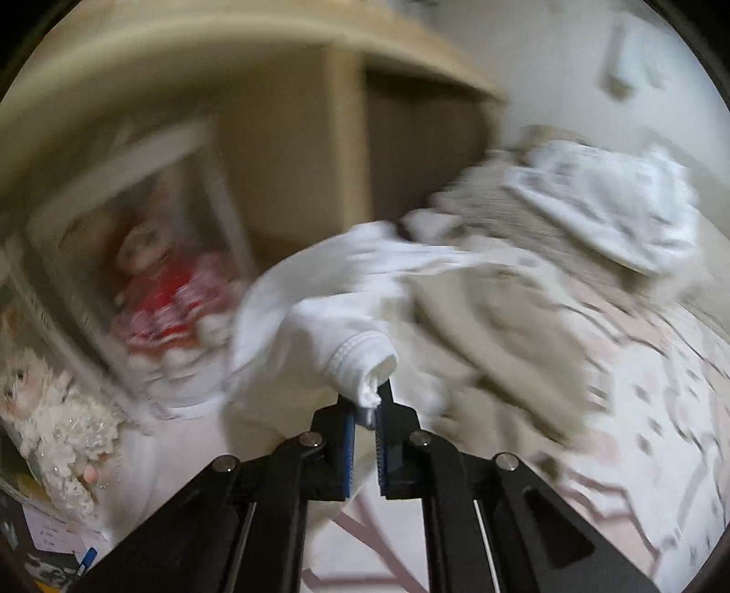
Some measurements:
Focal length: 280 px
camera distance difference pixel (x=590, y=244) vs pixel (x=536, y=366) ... 5.9 in.
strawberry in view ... No.
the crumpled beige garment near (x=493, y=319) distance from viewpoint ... 9.6 in.
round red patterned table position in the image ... No round red patterned table in view.
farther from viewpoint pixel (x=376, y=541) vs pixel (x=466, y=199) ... Pixel (x=466, y=199).
